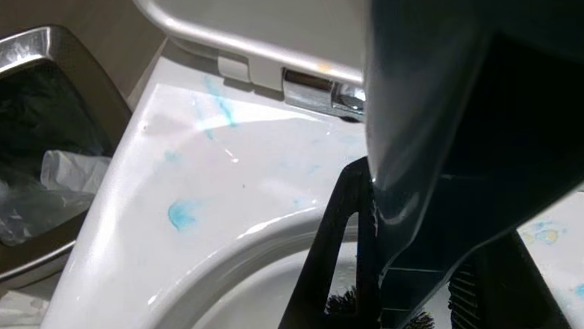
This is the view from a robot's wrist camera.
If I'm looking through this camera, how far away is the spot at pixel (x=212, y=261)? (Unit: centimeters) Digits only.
27.9
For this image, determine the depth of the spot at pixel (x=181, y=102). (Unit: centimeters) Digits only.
32.0
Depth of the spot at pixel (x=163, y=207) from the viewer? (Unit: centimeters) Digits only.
29.4
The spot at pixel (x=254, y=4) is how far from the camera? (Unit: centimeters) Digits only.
25.6
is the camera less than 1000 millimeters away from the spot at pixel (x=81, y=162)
yep
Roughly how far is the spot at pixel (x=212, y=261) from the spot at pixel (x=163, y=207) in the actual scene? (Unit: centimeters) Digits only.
4.4
